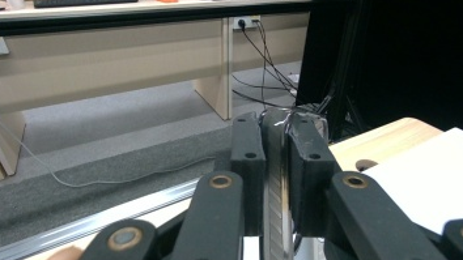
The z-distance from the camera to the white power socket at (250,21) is 158 cm.
